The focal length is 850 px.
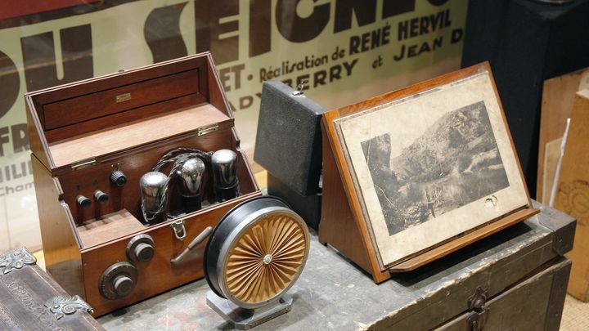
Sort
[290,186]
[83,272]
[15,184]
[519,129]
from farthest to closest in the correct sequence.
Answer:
[519,129], [15,184], [290,186], [83,272]

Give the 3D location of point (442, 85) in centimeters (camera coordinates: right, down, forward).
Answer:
(38, -21, 221)

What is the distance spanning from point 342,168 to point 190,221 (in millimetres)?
382

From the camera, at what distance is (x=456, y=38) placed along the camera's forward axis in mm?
3896

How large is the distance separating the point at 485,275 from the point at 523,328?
1.11 ft

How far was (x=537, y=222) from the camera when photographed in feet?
7.77

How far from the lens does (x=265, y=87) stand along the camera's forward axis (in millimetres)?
2262

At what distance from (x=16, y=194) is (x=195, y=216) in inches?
38.2

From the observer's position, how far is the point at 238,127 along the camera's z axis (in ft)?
10.6

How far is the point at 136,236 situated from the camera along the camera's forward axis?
1.93 m

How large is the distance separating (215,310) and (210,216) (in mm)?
224

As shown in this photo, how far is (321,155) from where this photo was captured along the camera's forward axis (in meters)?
2.18

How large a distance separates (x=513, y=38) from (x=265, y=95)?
4.33 ft

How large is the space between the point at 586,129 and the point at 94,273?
1.70m

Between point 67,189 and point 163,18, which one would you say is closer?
point 67,189

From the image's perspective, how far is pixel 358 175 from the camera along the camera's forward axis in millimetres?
2045

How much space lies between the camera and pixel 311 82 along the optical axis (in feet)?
11.1

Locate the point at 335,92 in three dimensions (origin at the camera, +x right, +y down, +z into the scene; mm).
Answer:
(169, -298, 3490)

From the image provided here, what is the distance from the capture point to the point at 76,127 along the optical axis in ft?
6.71

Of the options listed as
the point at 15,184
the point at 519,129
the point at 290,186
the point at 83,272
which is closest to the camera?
the point at 83,272

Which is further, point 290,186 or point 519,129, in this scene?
point 519,129

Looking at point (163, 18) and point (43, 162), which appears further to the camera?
point (163, 18)

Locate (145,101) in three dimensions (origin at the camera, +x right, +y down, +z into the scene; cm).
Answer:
(-37, -16, 213)
